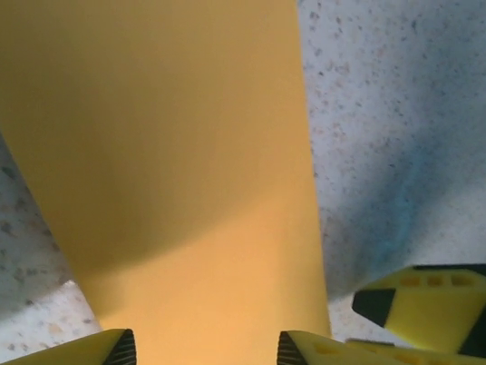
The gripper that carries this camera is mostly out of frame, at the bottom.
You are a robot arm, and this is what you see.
Give me the fingertip distance to the paper at (175, 163).
0.057 metres
